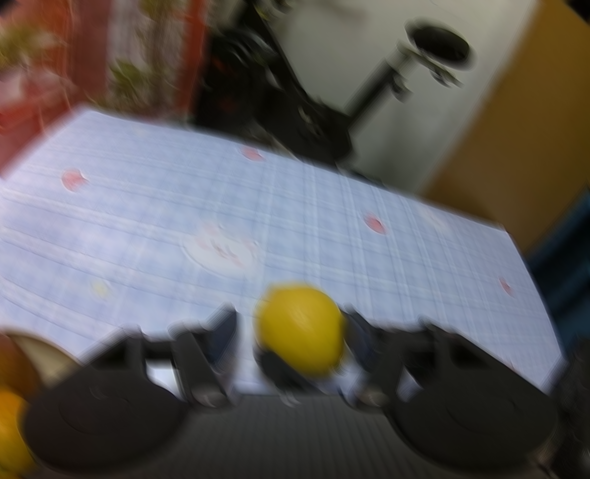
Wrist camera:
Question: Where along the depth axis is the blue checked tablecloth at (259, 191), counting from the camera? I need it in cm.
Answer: 29.4

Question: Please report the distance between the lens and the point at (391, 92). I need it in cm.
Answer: 95.2

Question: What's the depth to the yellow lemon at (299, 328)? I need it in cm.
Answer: 14.3

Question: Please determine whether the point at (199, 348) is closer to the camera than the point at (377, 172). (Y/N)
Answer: Y

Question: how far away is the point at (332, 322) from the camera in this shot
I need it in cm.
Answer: 14.8

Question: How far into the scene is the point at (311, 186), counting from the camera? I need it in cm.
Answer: 33.0

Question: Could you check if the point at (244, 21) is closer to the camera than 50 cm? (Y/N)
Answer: N

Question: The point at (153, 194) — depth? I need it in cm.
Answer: 24.4

